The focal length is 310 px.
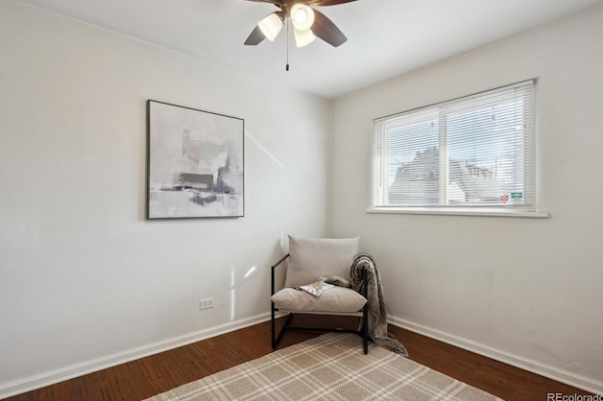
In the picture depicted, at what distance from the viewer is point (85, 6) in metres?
2.07

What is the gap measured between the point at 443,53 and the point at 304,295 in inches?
94.3

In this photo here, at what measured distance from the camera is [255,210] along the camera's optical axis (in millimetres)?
3202

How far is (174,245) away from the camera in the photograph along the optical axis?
8.70 ft

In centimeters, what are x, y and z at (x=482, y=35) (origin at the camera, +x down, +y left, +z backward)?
(-127, -139, -237)

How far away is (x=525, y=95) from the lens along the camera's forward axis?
2.36m

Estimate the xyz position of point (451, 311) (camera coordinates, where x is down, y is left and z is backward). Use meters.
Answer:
(0.99, -1.33, -2.72)

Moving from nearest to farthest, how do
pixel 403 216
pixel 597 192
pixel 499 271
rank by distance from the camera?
pixel 597 192 → pixel 499 271 → pixel 403 216

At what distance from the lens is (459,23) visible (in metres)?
2.23

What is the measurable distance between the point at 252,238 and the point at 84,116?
173cm

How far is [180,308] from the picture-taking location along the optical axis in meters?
2.68

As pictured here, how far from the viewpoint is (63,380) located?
2.12 m

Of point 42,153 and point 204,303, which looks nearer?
point 42,153

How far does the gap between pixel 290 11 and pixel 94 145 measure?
170 cm

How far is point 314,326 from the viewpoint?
3040mm

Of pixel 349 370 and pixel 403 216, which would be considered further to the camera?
pixel 403 216

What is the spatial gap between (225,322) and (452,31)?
3.15 metres

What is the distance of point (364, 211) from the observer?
11.4 feet

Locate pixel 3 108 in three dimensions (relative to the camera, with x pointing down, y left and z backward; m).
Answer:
(-0.58, 1.90, -1.97)

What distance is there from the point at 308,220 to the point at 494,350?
7.01ft

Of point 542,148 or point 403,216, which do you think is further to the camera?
point 403,216

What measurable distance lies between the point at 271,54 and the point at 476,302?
2.75 meters

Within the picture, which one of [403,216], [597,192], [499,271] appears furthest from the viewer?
[403,216]
